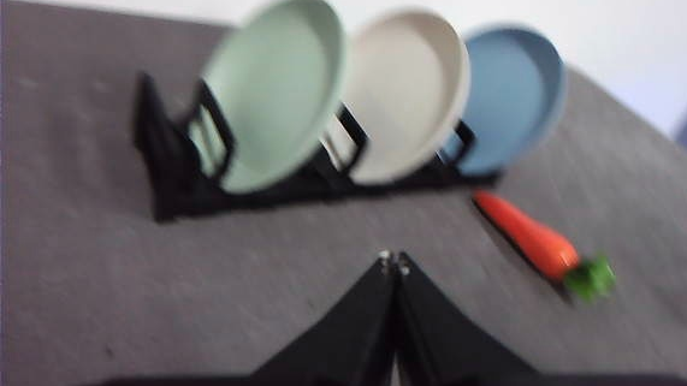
Looking at the image, is the rack at 182,173 situated on the gripper's left or right?
=> Left.
please estimate depth for the rack at 182,173
(in millimeters) Don't use digits.
=> Four hundred eighty-nine millimetres.
